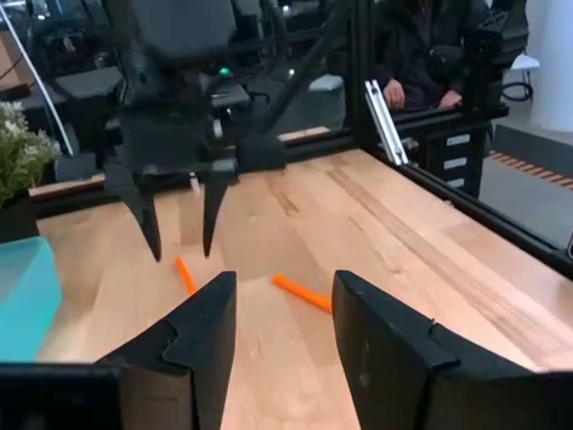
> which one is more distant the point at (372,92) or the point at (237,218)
the point at (372,92)
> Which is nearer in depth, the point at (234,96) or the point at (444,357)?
the point at (444,357)
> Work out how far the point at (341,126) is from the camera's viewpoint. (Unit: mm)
approximately 728 mm
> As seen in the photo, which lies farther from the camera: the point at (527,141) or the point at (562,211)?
the point at (527,141)
